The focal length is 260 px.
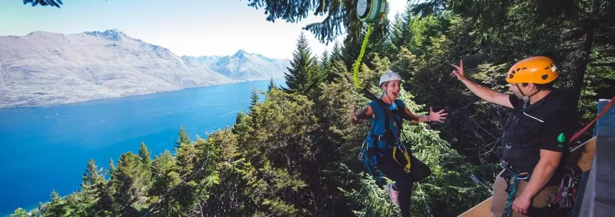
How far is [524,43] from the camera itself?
1092 cm

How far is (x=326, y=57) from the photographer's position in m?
38.1

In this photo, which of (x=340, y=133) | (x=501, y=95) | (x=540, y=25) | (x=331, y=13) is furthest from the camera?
(x=340, y=133)

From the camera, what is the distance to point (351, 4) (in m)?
4.46

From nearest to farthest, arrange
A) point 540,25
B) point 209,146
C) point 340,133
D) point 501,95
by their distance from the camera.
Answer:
point 501,95 < point 540,25 < point 209,146 < point 340,133

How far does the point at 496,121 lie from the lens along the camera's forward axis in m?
13.8

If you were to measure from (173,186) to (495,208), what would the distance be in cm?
1500

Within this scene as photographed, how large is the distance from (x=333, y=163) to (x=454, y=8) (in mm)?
21234

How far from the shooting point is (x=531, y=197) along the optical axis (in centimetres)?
240

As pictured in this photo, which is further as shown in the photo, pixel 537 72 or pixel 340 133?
pixel 340 133

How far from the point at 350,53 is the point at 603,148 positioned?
28.7 metres

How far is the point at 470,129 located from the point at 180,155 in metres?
17.7

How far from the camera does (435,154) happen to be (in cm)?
901

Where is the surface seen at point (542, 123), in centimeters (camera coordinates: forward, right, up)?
(233, 207, -13)

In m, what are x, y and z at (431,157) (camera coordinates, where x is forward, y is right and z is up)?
(9.05, 4.23, -1.67)

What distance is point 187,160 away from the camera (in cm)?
1658

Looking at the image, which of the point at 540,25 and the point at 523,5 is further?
the point at 523,5

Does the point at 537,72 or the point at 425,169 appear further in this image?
the point at 425,169

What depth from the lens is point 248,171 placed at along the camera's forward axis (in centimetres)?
1945

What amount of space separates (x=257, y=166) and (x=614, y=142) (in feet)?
68.8

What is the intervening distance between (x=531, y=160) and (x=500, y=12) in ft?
9.36

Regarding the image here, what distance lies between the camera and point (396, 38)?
3288 centimetres

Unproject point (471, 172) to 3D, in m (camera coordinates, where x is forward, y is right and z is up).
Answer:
(8.80, 5.44, -2.12)
